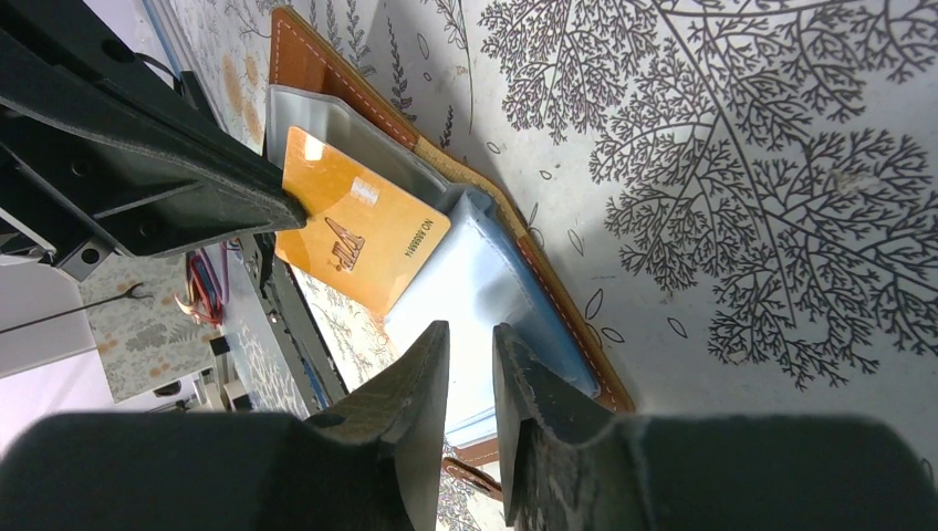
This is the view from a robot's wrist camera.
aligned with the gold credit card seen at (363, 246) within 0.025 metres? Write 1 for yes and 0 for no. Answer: 0
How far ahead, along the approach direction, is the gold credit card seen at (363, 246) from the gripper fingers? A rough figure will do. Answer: 0.03 metres
